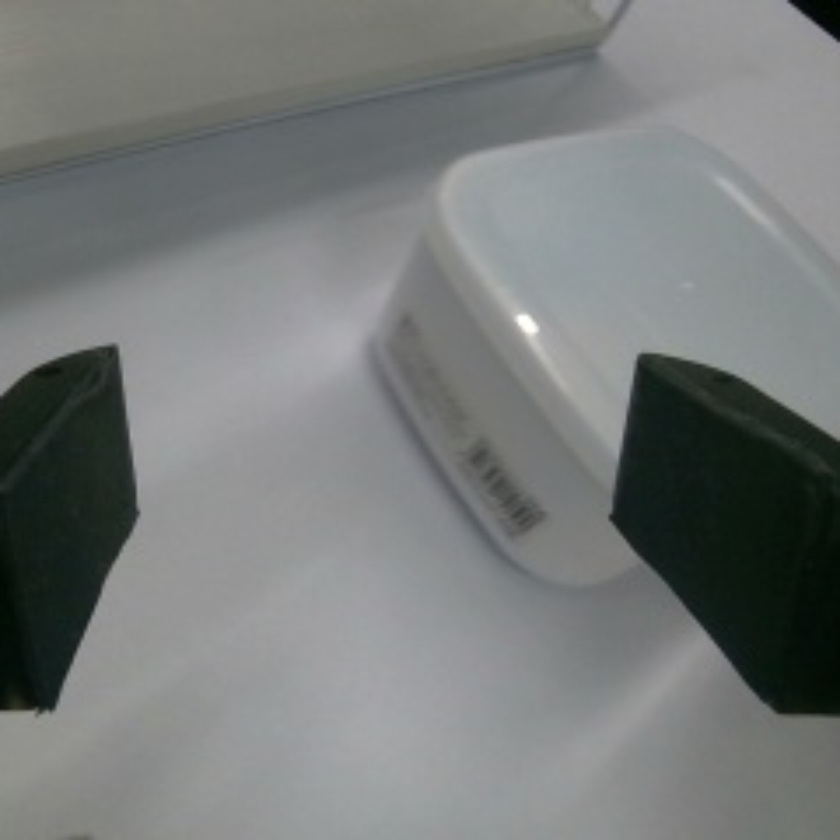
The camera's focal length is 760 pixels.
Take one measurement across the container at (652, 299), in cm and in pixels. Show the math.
Actual span ≈ 13.3 cm
Opposite edges: (414, 426), (809, 239)
Apparent span = √((809 - 414)² + (426 - 239)²) = 437 px
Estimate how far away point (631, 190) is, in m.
0.217
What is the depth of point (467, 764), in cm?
18.2
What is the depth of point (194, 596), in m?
0.184
